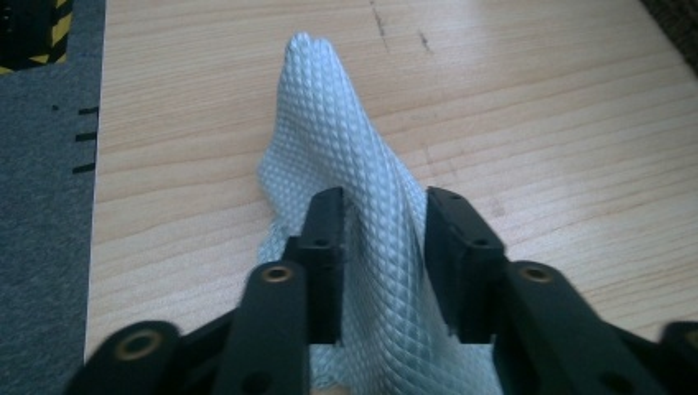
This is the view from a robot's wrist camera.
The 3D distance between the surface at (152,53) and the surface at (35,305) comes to 0.847 metres.
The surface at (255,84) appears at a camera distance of 0.180 metres.
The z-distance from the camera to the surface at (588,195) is 0.154 metres.
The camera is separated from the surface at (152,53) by 0.189 metres.
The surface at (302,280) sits 0.068 metres from the camera.
